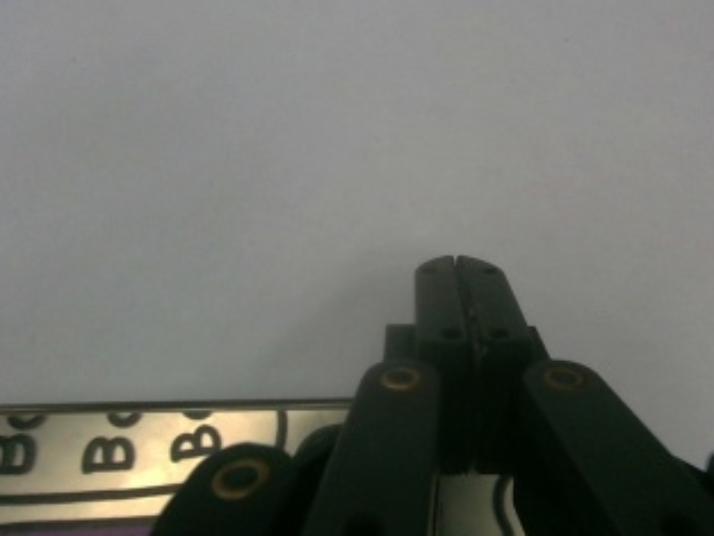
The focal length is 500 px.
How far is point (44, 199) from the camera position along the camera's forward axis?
0.115 m

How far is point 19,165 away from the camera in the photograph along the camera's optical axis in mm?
118

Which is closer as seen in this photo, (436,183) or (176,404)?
(176,404)

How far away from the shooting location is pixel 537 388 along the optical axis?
2.55 inches

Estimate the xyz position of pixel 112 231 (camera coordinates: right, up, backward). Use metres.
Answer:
(-0.053, 0.008, -0.114)

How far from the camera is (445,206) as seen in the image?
0.402 ft

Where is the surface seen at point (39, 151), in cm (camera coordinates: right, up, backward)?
(-7.2, 2.7, -12.0)

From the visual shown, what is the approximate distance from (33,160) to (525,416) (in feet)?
0.389

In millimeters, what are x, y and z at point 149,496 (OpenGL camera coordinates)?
(-30, -34, -75)

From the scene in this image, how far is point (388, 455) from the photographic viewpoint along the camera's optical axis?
5.4 centimetres

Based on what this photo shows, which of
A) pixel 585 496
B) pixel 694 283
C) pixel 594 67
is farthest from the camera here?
pixel 594 67

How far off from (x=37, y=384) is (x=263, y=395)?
0.043 m

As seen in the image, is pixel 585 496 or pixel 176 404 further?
pixel 176 404

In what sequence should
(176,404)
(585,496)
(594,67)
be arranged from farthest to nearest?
(594,67), (176,404), (585,496)

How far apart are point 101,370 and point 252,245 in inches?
1.53

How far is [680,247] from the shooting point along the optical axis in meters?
0.123

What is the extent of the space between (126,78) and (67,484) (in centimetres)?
9.6

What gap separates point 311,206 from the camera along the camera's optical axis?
12.0 centimetres

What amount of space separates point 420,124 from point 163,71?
0.221 feet

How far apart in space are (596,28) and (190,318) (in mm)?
149

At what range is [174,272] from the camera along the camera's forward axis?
0.111 meters

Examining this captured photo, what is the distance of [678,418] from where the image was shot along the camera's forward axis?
0.106 meters
